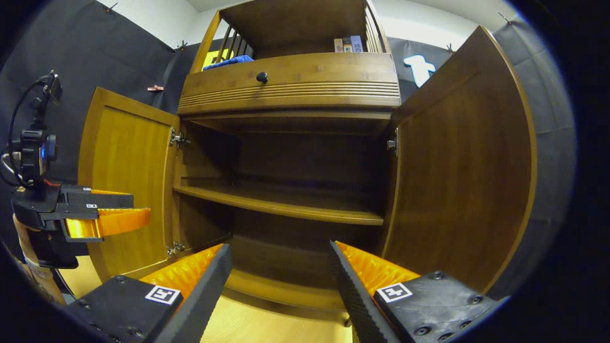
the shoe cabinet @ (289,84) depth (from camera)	15.2 in.
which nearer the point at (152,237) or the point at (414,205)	The point at (414,205).
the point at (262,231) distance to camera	28.5 in.
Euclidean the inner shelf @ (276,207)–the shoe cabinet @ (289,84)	11.6 in.
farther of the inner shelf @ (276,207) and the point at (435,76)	The inner shelf @ (276,207).
